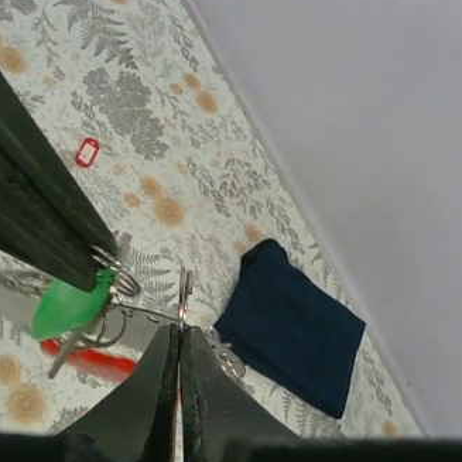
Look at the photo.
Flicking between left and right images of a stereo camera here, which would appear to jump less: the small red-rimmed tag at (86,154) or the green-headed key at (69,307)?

the small red-rimmed tag

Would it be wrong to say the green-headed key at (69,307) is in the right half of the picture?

yes

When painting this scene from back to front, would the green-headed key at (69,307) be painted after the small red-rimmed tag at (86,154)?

yes

